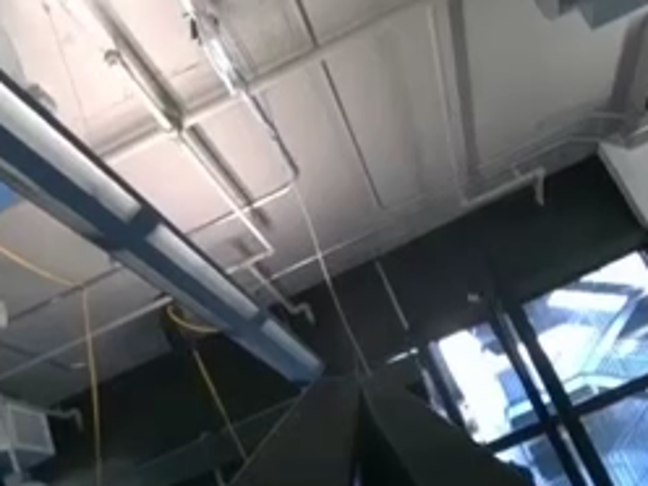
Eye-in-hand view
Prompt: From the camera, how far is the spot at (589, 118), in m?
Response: Roughly 4.506 meters.

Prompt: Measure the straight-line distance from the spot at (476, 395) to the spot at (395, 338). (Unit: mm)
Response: Best guess: 564 millimeters.

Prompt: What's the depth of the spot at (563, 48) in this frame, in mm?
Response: 3887 millimeters.

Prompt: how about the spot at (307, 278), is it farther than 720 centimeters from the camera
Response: No

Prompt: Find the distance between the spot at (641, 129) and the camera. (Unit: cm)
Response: Roughly 464.4 centimeters from the viewpoint.

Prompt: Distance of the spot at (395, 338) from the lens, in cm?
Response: Maybe 481.9 centimeters.

